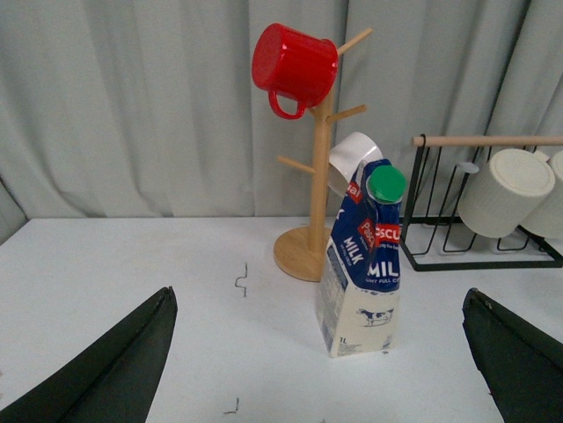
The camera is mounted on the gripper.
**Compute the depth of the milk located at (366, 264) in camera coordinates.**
Approx. 0.306 m

